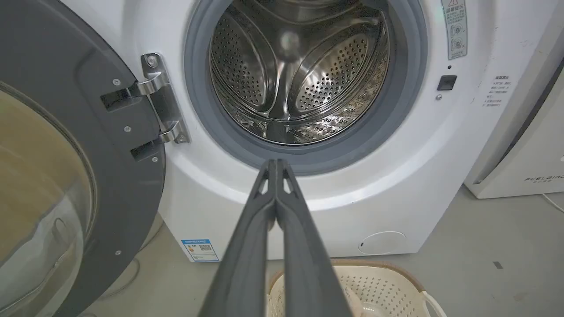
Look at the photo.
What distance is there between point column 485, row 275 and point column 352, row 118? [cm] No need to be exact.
It's about 55 cm.
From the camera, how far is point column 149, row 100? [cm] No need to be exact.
31 cm, roughly.
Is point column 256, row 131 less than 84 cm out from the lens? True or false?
true
